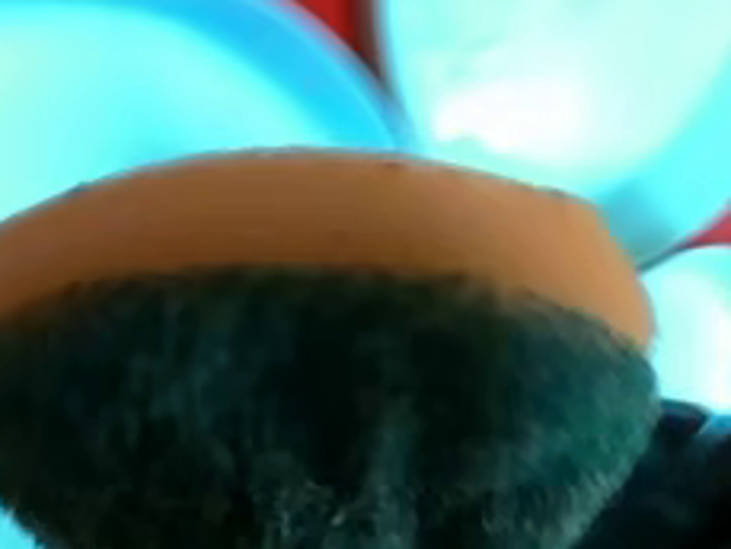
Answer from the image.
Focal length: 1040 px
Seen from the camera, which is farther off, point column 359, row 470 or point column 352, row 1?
point column 352, row 1

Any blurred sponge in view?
yes

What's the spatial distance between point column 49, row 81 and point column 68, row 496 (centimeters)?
14 centimetres

